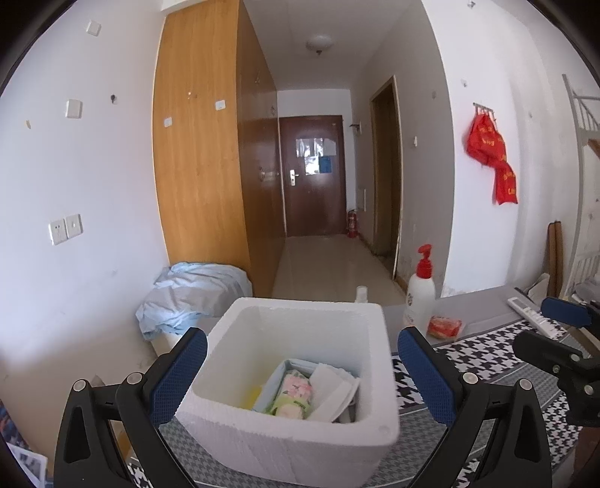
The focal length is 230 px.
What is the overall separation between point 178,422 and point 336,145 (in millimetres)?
3846

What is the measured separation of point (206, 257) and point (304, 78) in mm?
2959

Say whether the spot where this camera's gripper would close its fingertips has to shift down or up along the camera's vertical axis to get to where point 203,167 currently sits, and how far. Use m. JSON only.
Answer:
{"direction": "up", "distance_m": 0.584}

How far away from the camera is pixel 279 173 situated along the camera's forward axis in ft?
11.31

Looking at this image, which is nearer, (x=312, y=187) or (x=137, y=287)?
(x=137, y=287)

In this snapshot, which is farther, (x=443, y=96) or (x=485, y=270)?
(x=485, y=270)

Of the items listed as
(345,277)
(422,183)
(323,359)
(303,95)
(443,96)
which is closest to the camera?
(323,359)

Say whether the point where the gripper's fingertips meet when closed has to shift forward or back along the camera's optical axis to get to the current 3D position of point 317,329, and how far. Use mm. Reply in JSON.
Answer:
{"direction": "forward", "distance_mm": 131}

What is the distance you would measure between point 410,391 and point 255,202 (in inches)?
59.94

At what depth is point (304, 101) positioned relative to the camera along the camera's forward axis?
310.4 centimetres

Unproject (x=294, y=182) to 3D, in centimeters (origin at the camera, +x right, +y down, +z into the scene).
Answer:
(-11.7, -126.9, 358.9)

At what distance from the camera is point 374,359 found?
0.17 metres

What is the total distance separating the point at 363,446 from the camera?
0.10m

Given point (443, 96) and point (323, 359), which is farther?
point (443, 96)

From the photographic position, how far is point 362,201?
327.2 cm

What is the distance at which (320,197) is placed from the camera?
3.68 m

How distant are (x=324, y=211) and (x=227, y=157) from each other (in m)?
2.73

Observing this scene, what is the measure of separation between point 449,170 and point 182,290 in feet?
5.65

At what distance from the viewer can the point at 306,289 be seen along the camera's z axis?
85.48 inches

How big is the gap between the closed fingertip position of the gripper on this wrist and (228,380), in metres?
0.13

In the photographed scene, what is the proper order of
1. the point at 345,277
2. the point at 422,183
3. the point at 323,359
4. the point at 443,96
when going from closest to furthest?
the point at 323,359
the point at 443,96
the point at 422,183
the point at 345,277

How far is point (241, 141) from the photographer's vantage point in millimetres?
1210

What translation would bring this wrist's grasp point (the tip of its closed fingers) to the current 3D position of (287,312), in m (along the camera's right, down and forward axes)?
(-0.017, 0.025, 0.132)

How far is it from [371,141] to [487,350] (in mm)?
2823

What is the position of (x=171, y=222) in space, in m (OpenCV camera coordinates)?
(-0.840, -0.247, 1.302)

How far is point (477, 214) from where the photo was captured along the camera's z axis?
1.16 meters

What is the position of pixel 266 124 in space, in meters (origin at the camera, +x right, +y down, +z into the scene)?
(-0.376, -1.437, 2.107)
